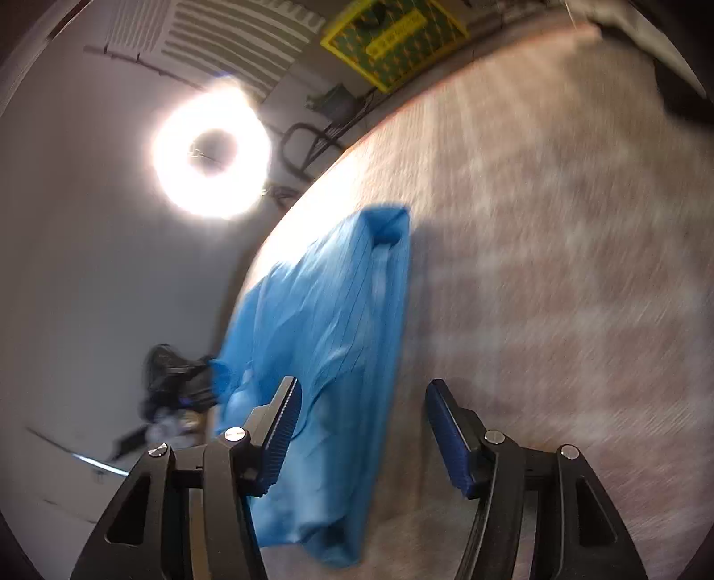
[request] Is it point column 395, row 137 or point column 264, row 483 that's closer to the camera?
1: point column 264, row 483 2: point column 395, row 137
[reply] 1
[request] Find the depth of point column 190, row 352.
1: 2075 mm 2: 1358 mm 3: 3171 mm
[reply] 1
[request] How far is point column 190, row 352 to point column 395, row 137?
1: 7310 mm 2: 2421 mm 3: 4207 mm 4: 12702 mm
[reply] 2
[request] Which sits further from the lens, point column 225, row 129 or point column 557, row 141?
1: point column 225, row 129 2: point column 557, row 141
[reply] 1
